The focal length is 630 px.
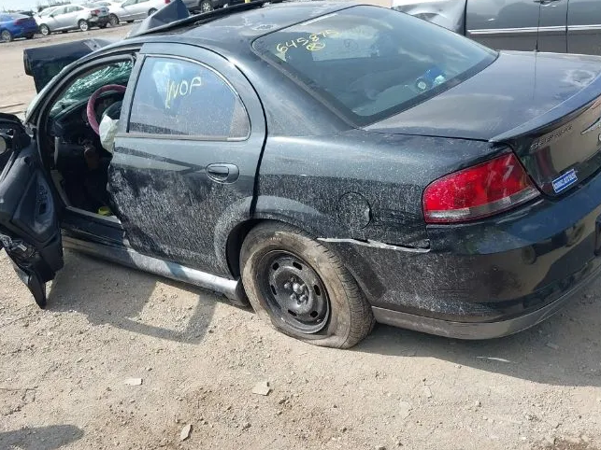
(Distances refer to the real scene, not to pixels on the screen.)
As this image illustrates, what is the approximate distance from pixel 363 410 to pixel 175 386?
95 cm

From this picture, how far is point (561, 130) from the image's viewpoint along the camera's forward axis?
255 cm

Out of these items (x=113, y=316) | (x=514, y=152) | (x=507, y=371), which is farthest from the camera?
(x=113, y=316)

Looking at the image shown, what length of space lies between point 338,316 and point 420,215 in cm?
75

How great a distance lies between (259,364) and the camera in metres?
3.16

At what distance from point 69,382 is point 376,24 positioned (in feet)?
8.36

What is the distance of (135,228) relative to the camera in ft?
12.3

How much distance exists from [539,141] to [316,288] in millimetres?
1197

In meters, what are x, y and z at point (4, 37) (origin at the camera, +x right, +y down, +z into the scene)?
(-14.89, -9.42, 31.31)

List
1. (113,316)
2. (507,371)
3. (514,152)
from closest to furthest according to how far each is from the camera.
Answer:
(514,152)
(507,371)
(113,316)

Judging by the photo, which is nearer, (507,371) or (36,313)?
(507,371)

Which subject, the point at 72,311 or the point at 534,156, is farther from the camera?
the point at 72,311

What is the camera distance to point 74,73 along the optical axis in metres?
3.94

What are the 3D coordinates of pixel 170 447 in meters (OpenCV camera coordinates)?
(-0.56, 0.97, 2.71)

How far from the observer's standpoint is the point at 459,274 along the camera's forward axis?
2.51 meters

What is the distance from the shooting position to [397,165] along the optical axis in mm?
2516

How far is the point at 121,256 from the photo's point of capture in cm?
398

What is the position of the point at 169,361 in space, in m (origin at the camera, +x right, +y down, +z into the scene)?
(-0.69, 0.72, 3.28)

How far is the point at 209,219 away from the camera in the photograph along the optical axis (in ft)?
10.7

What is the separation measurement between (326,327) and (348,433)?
598 mm

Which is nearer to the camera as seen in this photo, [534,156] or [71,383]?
[534,156]

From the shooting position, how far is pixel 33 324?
385 centimetres

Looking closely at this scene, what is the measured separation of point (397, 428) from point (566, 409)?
2.26 ft
